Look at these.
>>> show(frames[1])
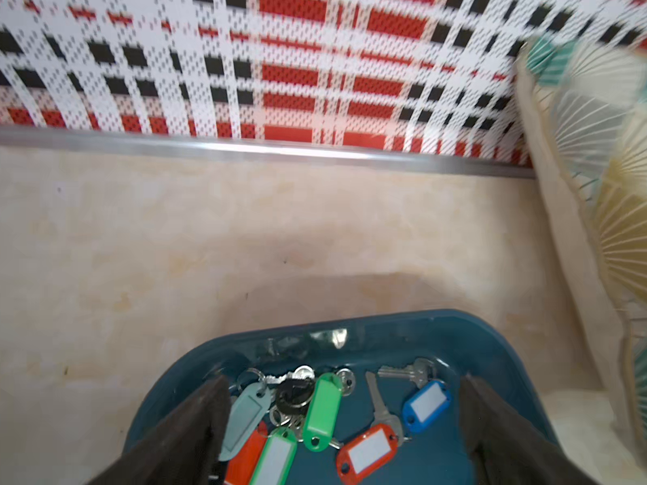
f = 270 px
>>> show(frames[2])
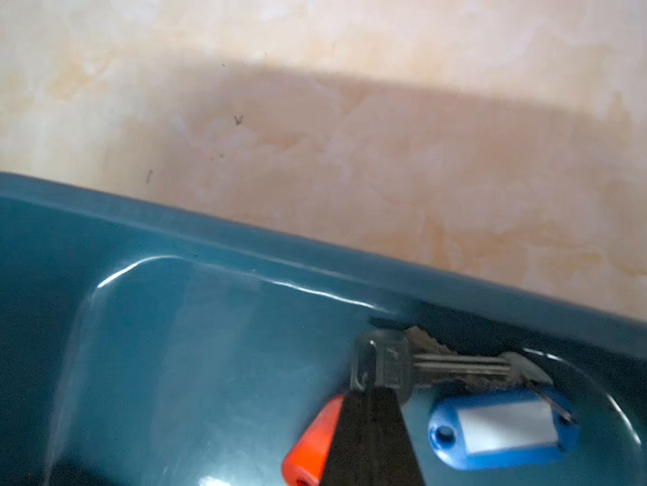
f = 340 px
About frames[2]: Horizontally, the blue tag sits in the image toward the right.
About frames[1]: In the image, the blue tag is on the right.
